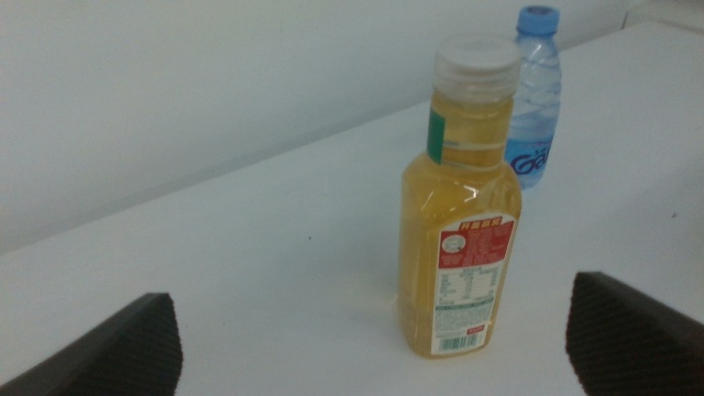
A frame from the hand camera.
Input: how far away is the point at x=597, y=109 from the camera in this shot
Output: 590 millimeters
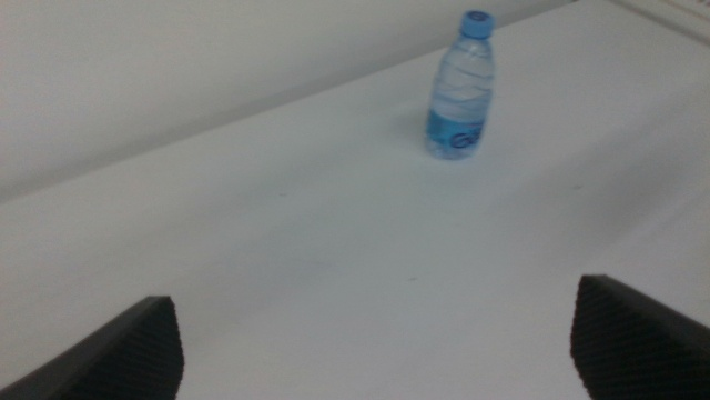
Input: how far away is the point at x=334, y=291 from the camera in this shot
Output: 469 millimeters
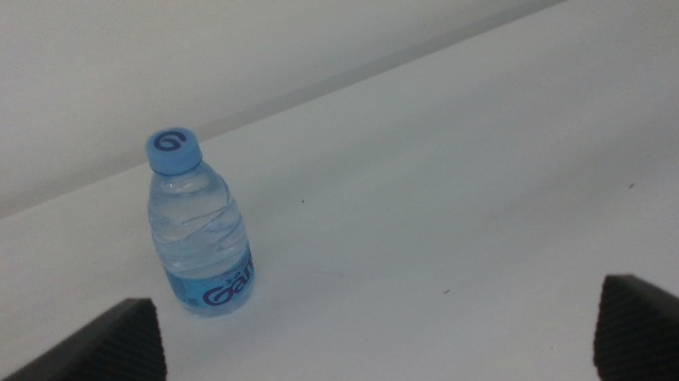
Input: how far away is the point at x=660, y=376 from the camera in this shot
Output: 77 millimeters
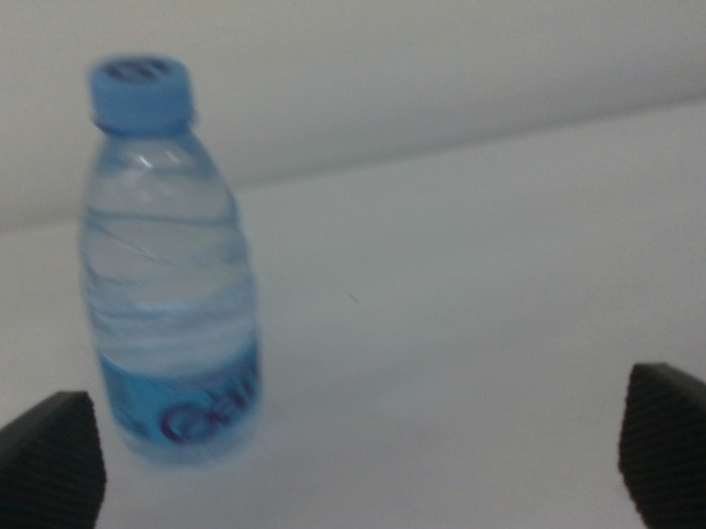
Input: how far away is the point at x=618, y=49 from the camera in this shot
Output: 633 millimeters
